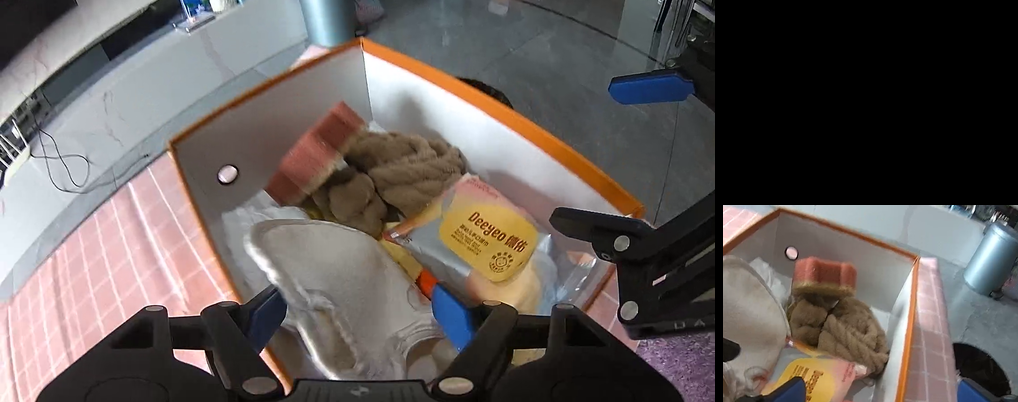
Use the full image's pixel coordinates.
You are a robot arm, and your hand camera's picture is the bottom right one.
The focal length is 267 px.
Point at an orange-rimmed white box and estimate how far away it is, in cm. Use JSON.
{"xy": [908, 306], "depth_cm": 29.2}
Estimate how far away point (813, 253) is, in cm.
36.8
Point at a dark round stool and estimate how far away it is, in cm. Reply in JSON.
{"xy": [978, 362], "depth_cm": 71.3}
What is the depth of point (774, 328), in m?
0.252
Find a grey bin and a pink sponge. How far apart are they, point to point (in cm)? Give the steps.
Grey bin: pixel (993, 260), depth ≈ 133.0 cm
Pink sponge: pixel (825, 270), depth ≈ 27.4 cm
Offset across the image ≈ 70.6 cm
Depth offset = 133.0 - 27.4 = 105.6 cm
Total distance = sqrt(offset across the image^2 + depth offset^2) = sqrt(70.6^2 + 105.6^2) = 127.0 cm
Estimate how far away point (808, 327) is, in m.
0.289
